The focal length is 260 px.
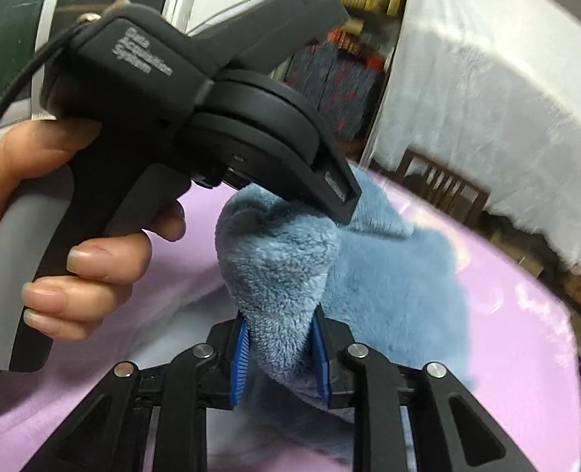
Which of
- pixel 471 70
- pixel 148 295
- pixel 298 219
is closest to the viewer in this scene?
pixel 298 219

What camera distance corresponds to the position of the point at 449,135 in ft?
2.636

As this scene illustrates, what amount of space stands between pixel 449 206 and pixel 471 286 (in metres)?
0.620

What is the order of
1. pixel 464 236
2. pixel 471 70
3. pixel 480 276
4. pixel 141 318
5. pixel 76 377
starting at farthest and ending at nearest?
pixel 471 70
pixel 464 236
pixel 480 276
pixel 141 318
pixel 76 377

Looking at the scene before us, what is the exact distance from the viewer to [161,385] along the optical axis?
61 mm

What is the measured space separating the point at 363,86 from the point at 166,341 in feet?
4.216

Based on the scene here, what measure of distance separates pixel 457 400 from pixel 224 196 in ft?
1.208

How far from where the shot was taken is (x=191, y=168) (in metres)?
0.076

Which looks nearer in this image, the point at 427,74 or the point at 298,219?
the point at 298,219

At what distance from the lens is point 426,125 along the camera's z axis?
0.840 m

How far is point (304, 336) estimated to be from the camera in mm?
96

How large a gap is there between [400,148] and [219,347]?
1.049 meters

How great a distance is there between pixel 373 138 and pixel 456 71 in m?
0.485

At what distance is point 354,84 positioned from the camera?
1.089m

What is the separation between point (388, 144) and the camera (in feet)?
3.144

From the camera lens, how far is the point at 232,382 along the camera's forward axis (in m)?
0.066

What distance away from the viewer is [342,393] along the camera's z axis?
6.2 cm

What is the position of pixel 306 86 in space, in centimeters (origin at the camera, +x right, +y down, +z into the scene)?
(9.3, -79.7, 122.4)

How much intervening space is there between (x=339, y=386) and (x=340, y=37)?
150.1 cm

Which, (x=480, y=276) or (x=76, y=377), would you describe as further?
(x=480, y=276)

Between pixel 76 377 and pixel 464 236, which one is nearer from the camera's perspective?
pixel 76 377

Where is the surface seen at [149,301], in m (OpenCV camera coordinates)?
(-0.123, 0.057, 0.198)

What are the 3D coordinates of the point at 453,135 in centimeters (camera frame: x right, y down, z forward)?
(62.3, -38.1, 79.1)
